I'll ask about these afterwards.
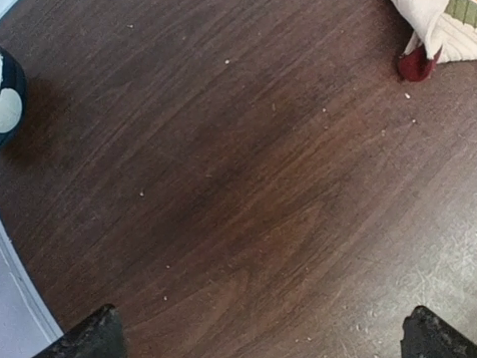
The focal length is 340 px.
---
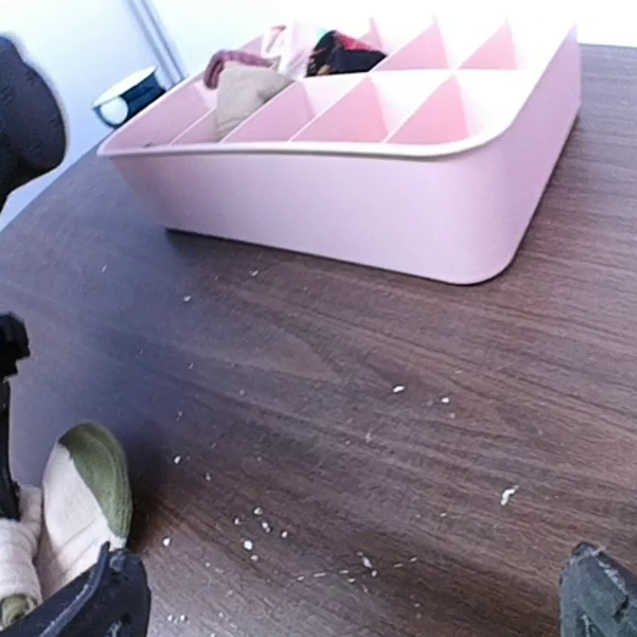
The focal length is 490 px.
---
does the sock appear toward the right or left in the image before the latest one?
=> Right.
